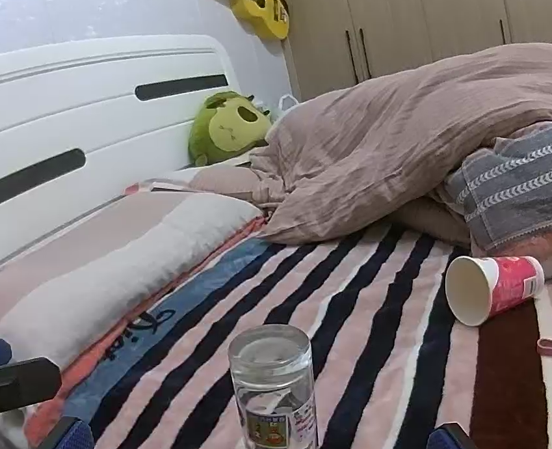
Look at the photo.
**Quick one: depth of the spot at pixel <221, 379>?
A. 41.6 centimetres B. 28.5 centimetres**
A. 41.6 centimetres

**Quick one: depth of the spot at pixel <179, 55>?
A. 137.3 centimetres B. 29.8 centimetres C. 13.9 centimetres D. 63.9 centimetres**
A. 137.3 centimetres

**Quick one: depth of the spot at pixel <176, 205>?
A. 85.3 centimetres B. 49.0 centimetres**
A. 85.3 centimetres

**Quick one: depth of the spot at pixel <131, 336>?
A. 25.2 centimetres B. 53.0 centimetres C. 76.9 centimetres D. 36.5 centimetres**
B. 53.0 centimetres

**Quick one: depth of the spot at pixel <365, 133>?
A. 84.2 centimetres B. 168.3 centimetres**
A. 84.2 centimetres

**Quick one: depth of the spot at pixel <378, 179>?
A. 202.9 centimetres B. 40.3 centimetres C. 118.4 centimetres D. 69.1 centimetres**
D. 69.1 centimetres

